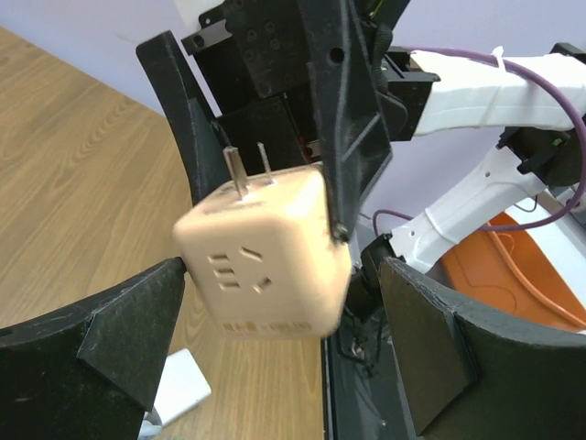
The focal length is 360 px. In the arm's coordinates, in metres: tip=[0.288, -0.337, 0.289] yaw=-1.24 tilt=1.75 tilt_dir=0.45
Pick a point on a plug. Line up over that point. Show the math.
Plug: at (269, 270)
Spot straight below the gripper: (281, 264)
Error right in the image ≈ -0.007 m
Error up in the image ≈ -0.012 m
Image right, in the arm's axes = (cos(yaw), sin(yaw)) = (cos(-1.24), sin(-1.24)) = (0.325, -0.946)
Image up, in the arm's axes = (-sin(yaw), cos(yaw)) = (0.946, 0.325)
Move = error right × image right + error up × image up = -0.007 × (0.325, -0.946) + (-0.012) × (0.946, 0.325) = (-0.014, 0.003) m
Goal = tip + move = (0.288, -0.337) + (-0.014, 0.003) = (0.274, -0.334) m
Length of the move = √((-0.014)² + 0.003²) = 0.014 m
Lined up before moving (within 0.02 m)? 0.014 < 0.02, so yes
